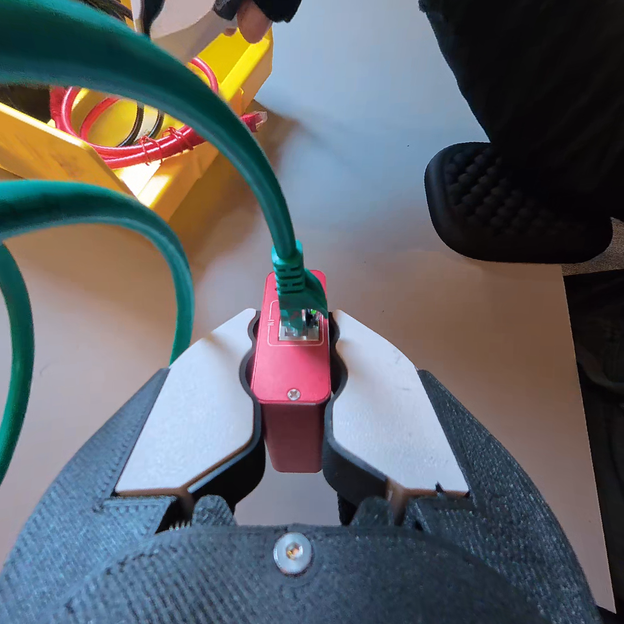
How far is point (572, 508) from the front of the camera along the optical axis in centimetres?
24.3

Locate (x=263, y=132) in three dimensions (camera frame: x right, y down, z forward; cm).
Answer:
(-4.8, -17.5, 32.5)

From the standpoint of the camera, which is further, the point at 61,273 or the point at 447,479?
the point at 61,273

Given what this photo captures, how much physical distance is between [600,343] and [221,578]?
0.359m

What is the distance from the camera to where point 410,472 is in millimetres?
65

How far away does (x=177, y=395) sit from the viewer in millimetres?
81

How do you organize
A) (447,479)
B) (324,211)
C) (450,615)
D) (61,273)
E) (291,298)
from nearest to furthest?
(450,615) → (447,479) → (291,298) → (61,273) → (324,211)

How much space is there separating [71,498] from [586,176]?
0.384 metres

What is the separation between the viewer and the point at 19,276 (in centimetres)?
9.4

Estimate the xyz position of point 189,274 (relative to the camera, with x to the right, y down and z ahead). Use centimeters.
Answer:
(-4.0, -1.2, 10.2)

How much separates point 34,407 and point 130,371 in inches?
2.57

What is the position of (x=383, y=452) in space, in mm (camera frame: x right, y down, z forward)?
(16, 31, 69)

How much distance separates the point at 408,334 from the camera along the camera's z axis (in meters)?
0.274

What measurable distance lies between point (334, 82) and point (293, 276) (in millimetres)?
361

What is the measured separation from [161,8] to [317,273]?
16.4 centimetres

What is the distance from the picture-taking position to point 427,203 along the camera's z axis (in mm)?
327

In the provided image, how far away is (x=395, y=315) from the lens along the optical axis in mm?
278

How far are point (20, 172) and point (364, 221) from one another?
0.952 ft

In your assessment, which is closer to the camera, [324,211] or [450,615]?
[450,615]

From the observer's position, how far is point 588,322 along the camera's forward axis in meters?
0.308

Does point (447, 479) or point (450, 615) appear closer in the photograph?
point (450, 615)

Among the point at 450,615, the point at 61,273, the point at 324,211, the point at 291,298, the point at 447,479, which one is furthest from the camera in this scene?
the point at 324,211

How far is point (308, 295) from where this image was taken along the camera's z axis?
0.098m
